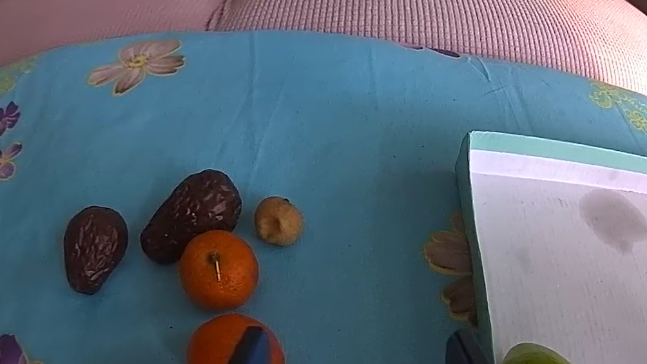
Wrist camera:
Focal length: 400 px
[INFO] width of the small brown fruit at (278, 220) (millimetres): 24
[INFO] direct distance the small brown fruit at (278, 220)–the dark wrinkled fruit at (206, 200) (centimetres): 4
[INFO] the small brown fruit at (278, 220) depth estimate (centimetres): 18
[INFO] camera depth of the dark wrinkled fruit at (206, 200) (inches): 7
